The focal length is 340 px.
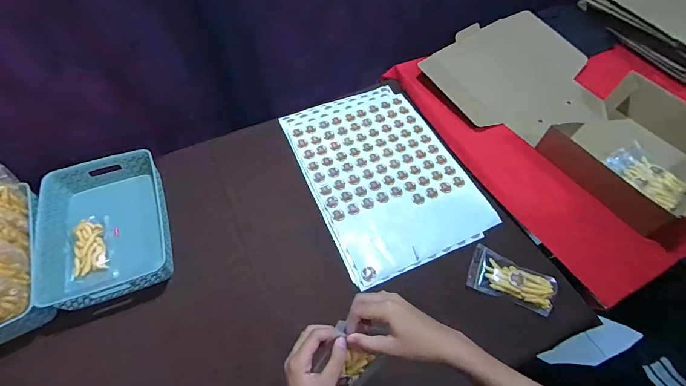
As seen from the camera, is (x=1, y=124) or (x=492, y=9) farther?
(x=492, y=9)

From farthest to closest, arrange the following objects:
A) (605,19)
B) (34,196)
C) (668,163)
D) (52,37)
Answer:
1. (605,19)
2. (668,163)
3. (34,196)
4. (52,37)

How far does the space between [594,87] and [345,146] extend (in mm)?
1016

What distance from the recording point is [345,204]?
0.800m

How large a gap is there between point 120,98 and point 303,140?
41.2 cm

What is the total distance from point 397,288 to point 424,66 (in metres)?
0.606

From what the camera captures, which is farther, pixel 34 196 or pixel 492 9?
pixel 492 9

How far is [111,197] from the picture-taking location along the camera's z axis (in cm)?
76.4

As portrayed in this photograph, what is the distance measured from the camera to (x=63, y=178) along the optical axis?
0.748m

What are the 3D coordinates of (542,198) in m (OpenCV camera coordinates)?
(0.490, 0.013, 0.825)

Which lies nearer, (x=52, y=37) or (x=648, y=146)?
(x=52, y=37)

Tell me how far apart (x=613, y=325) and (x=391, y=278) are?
0.749 m

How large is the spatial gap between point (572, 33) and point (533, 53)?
1.272 ft

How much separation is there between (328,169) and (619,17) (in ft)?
3.306

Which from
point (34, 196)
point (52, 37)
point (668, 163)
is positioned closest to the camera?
point (52, 37)

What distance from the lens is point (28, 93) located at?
25.07 inches

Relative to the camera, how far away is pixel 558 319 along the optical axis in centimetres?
67.7

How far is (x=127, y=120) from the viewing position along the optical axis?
746 mm

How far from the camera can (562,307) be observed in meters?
0.680

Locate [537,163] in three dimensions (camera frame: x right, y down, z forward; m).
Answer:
(0.480, -0.072, 0.829)

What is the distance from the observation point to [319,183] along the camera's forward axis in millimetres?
828

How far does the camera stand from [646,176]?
79.3cm

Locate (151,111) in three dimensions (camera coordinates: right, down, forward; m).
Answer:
(-0.431, -0.184, 0.757)
